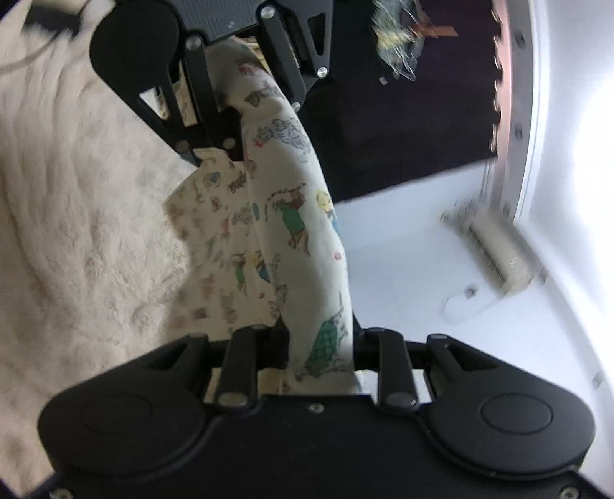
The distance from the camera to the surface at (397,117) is 1.81 metres.
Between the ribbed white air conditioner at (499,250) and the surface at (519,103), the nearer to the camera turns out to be the surface at (519,103).
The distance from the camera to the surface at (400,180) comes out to 2.22 metres.
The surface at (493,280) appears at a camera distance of 2.17 metres.
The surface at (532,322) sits 1.82 metres from the camera.
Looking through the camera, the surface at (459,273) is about 2.35 metres away.
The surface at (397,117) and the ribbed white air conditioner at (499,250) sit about 1.47 metres from each other.
